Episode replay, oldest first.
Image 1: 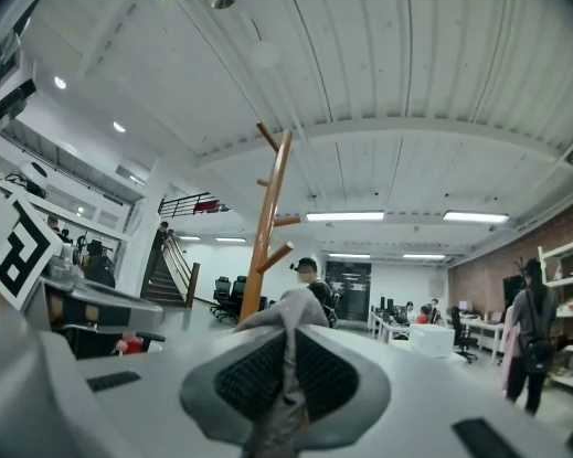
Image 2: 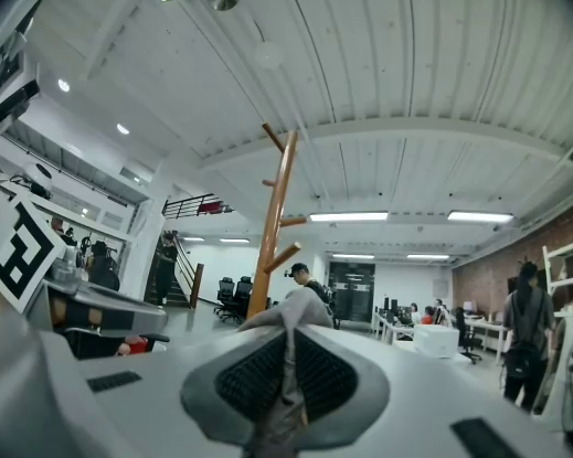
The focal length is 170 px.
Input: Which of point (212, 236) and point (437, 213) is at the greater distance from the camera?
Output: Seen from the camera, of point (212, 236) and point (437, 213) the further one is point (212, 236).
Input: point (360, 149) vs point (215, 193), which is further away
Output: Of point (360, 149) and point (215, 193), the one sitting further away is point (215, 193).
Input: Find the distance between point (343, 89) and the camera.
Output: The z-distance from the camera to point (343, 89) is 1.20 meters.
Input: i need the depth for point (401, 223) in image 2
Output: Point (401, 223) in image 2 sits 2.85 meters from the camera.
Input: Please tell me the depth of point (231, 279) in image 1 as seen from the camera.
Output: Relative to the camera, point (231, 279) in image 1 sits at a depth of 4.56 meters.
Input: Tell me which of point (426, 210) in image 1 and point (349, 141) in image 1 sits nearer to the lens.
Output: Between point (426, 210) in image 1 and point (349, 141) in image 1, the one closer to the camera is point (349, 141) in image 1.
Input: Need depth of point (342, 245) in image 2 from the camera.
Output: The range from the camera to point (342, 245) in image 2 is 4.85 meters.
